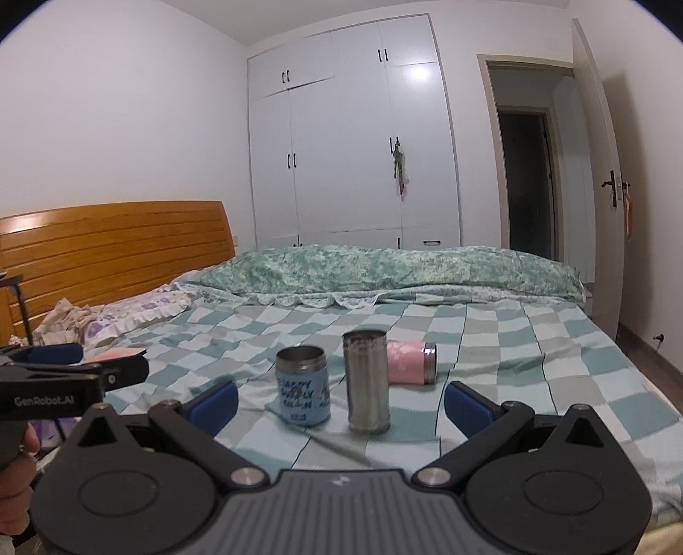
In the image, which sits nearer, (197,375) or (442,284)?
(197,375)

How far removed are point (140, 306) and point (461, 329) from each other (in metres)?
1.18

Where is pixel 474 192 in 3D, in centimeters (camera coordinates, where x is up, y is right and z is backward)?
(80.5, 89.9, -201.0)

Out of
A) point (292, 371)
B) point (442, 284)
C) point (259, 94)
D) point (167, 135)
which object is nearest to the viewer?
point (292, 371)

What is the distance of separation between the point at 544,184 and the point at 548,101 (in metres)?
1.00

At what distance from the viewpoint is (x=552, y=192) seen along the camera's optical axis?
276.6cm

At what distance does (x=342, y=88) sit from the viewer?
2096 mm

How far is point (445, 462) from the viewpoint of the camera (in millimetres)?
63

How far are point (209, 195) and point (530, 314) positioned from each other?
87.12 inches

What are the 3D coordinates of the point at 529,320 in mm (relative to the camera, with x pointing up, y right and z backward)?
(-39, 522, -801)

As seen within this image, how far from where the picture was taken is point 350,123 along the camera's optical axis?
2166mm

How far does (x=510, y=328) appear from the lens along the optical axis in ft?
2.56

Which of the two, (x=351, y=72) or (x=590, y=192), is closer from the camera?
(x=351, y=72)

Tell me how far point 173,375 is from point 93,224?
1.17m

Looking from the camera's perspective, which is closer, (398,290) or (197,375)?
(197,375)

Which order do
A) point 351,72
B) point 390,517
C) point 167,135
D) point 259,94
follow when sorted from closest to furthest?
point 390,517
point 167,135
point 351,72
point 259,94

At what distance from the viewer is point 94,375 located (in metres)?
0.12

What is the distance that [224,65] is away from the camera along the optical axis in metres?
2.01

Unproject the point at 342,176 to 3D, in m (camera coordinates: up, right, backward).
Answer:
(1.005, -0.027, -2.307)

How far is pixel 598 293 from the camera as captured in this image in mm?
1783

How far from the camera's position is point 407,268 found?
1.19m

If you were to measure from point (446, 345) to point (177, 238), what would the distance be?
1.72 metres

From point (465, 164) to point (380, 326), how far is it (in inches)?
66.50
